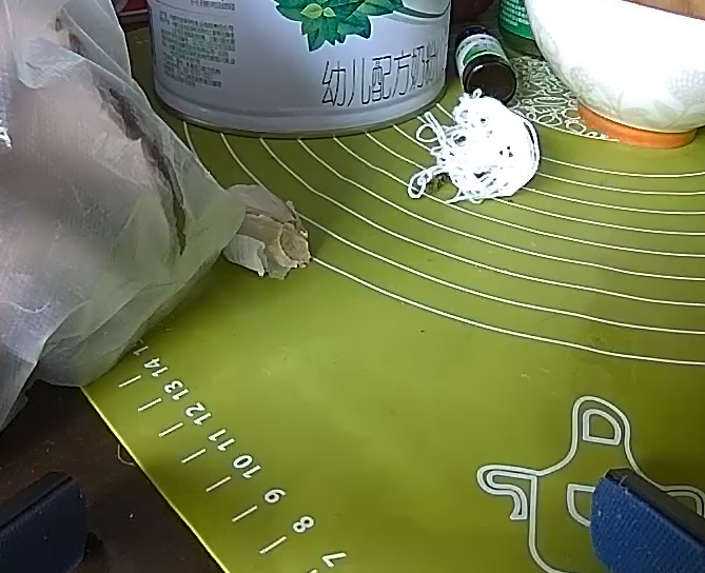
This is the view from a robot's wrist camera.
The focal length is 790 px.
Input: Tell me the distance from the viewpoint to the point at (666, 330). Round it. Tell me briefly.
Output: That's 0.21 m.
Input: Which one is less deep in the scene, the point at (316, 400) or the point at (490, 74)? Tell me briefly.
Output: I'd say the point at (316, 400).
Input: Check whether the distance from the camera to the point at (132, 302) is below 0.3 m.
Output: Yep.
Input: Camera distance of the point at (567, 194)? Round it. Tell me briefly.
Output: 0.26 m, roughly.
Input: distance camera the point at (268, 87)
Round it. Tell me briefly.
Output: 0.28 m from the camera.
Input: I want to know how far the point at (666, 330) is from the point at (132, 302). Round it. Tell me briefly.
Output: Roughly 0.14 m.
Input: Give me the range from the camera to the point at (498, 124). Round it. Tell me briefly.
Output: It's roughly 0.25 m from the lens.
